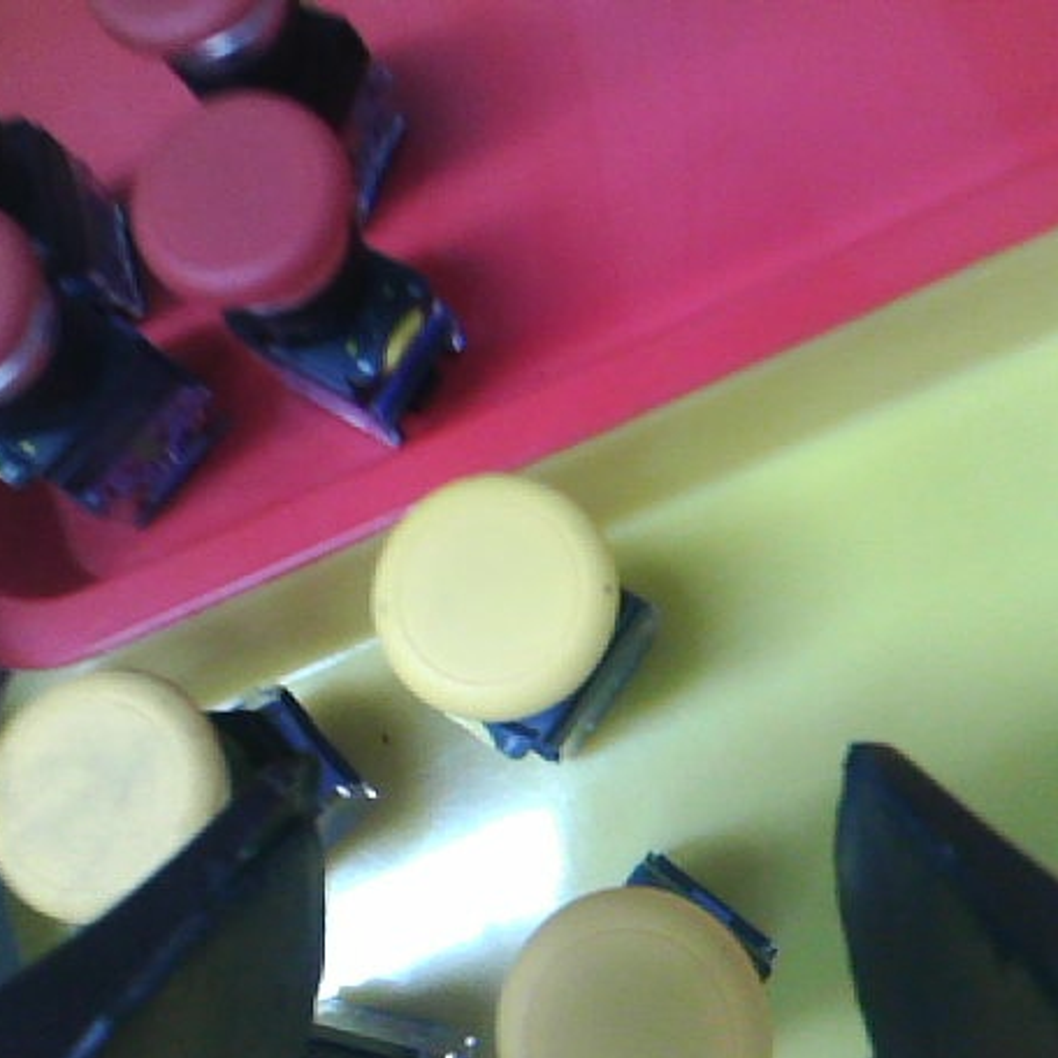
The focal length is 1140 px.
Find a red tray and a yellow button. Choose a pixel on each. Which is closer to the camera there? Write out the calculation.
Red tray: pixel (648, 196), depth: about 27.2 cm
Yellow button: pixel (632, 1010), depth: about 15.9 cm
Compare the depths: 15.9 < 27.2
Closer to the camera: yellow button
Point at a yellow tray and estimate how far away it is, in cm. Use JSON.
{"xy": [991, 532], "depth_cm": 24.4}
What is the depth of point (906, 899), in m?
0.095
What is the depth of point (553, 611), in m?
0.173
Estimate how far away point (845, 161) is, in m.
0.268
